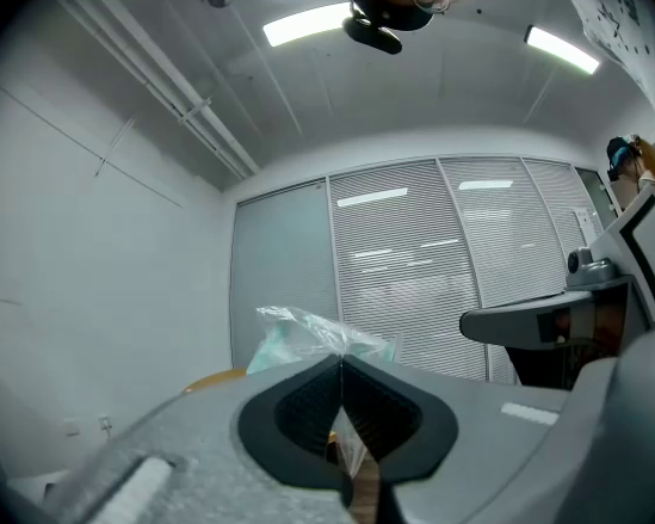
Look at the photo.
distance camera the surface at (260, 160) Roughly 2085 mm from the viewpoint.
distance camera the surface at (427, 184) Roughly 1465 mm from the viewpoint.
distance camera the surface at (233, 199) Roughly 2002 mm from the viewpoint.
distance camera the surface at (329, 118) Roughly 2000 mm from the viewpoint.
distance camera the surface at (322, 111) Roughly 2040 mm from the viewpoint.
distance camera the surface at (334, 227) Roughly 1579 mm from the viewpoint.
